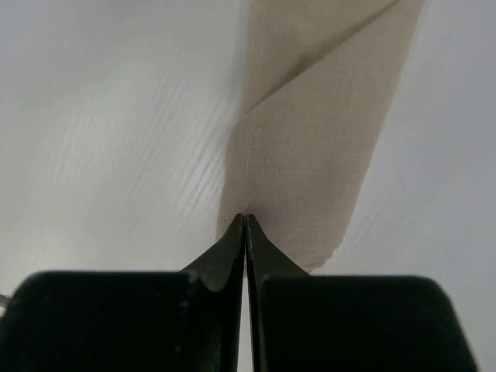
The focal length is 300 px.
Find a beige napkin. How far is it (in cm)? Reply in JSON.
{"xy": [326, 60], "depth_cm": 15.8}
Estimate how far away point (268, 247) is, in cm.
10.1
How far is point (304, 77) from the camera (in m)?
0.161
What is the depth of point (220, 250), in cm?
9.7
